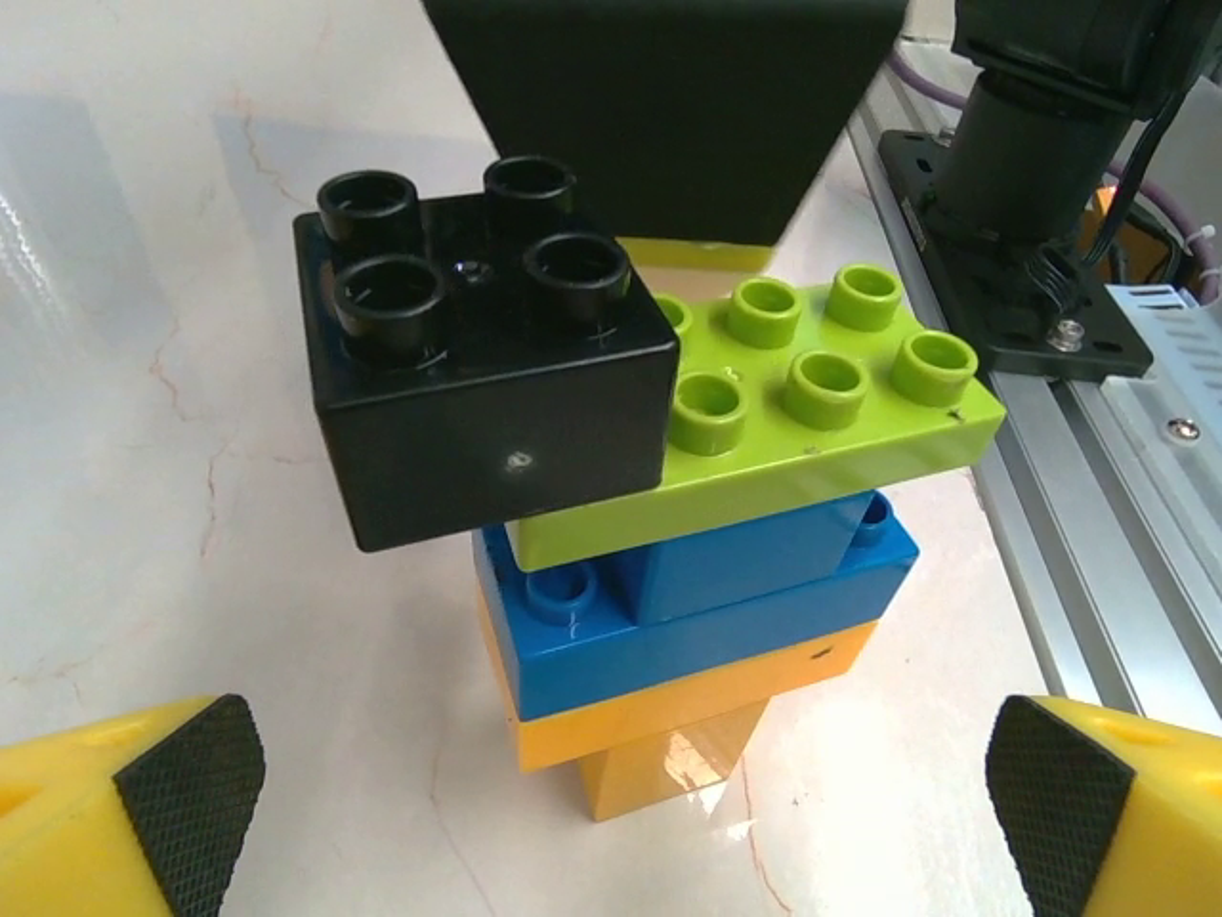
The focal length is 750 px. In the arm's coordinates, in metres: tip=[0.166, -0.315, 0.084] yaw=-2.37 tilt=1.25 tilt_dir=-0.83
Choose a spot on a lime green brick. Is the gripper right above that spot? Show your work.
Lime green brick: pixel (820, 413)
Where the gripper would land: (598, 910)
Error right in the picture ~ 0.021 m
Error up in the picture ~ 0.023 m
Picture right, in the arm's axes = (cos(yaw), sin(yaw)) = (cos(-2.37), sin(-2.37)) = (-0.717, -0.697)
Picture up, in the arm's axes = (-sin(yaw), cos(yaw)) = (0.697, -0.717)
Move = error right * picture right + error up * picture up = 0.021 * (-0.717, -0.697) + 0.023 * (0.697, -0.717) = (0.001, -0.031) m
Target = tip + move = (0.166, -0.315) + (0.001, -0.031) = (0.167, -0.346) m
Length of the move = sqrt(0.001**2 + (-0.031)**2) = 0.031 m
Lined up (within 0.02 m)? 0.031 >= 0.02, so no
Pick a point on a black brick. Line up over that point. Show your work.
Black brick: pixel (478, 363)
Where the gripper would land: (598, 910)
Error right in the picture ~ -0.016 m
Error up in the picture ~ 0.008 m
Picture right, in the arm's axes = (cos(yaw), sin(yaw)) = (cos(-2.37), sin(-2.37)) = (-0.717, -0.697)
Picture up, in the arm's axes = (-sin(yaw), cos(yaw)) = (0.697, -0.717)
Move = error right * picture right + error up * picture up = -0.016 * (-0.717, -0.697) + 0.008 * (0.697, -0.717) = (0.017, 0.005) m
Target = tip + move = (0.166, -0.315) + (0.017, 0.005) = (0.183, -0.310) m
Length of the move = sqrt(0.017**2 + 0.005**2) = 0.018 m
Already lined up (within 0.02 m)? 0.018 < 0.02, so yes
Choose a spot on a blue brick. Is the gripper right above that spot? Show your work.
Blue brick: pixel (686, 604)
Where the gripper would land: (598, 910)
Error right in the picture ~ 0.008 m
Error up in the picture ~ 0.016 m
Picture right, in the arm's axes = (cos(yaw), sin(yaw)) = (cos(-2.37), sin(-2.37)) = (-0.717, -0.697)
Picture up, in the arm's axes = (-sin(yaw), cos(yaw)) = (0.697, -0.717)
Move = error right * picture right + error up * picture up = 0.008 * (-0.717, -0.697) + 0.016 * (0.697, -0.717) = (0.005, -0.017) m
Target = tip + move = (0.166, -0.315) + (0.005, -0.017) = (0.171, -0.332) m
Length of the move = sqrt(0.005**2 + (-0.017)**2) = 0.018 m
Lined up (within 0.02 m)? 0.018 < 0.02, so yes
